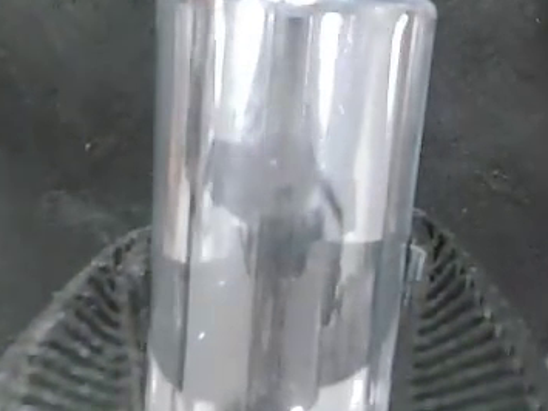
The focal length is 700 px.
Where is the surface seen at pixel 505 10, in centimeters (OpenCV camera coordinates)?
(5.9, -5.0, 17.3)

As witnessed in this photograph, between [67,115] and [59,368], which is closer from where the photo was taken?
[59,368]

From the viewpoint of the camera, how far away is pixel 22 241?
21.0 cm

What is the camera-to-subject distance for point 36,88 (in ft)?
0.63

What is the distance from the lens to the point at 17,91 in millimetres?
194

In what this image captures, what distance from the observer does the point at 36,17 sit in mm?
186

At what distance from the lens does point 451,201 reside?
0.19m

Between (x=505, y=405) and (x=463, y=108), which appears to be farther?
(x=463, y=108)

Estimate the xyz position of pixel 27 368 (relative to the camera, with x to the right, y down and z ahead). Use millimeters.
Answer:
(-32, 21, 94)

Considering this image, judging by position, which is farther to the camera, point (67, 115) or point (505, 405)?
point (67, 115)

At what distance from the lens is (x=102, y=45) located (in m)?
0.19

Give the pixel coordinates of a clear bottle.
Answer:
(284, 96)

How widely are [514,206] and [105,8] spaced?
0.12 m

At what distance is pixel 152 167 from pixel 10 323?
6.8 centimetres

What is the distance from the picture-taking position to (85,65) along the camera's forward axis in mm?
190

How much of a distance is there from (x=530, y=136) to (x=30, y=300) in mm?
152

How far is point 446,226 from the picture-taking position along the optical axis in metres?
0.20
